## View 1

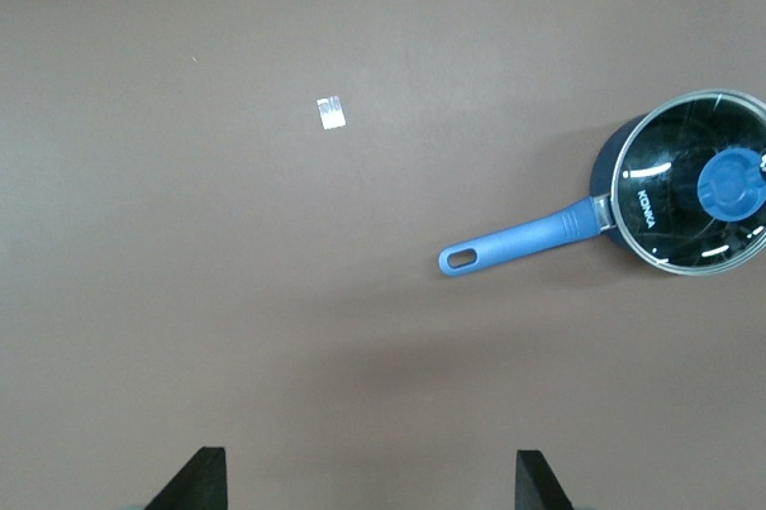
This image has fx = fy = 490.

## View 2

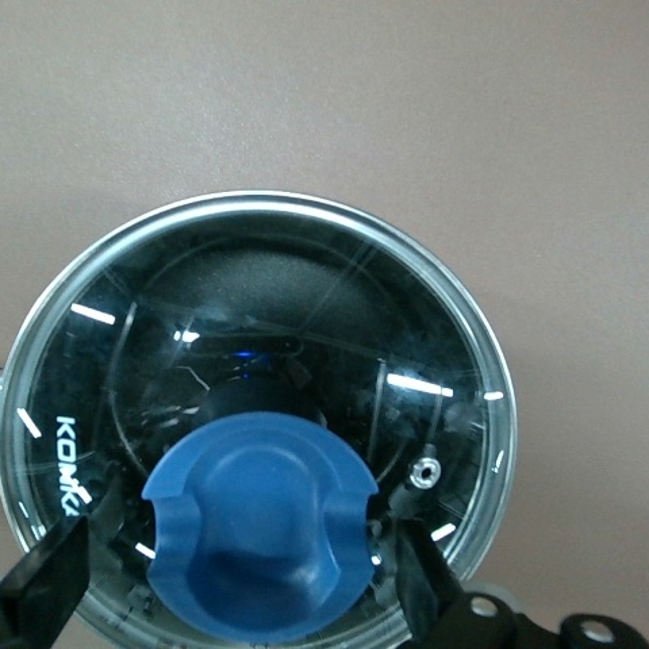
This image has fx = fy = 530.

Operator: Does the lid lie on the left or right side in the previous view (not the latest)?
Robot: right
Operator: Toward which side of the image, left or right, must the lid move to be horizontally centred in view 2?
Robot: right
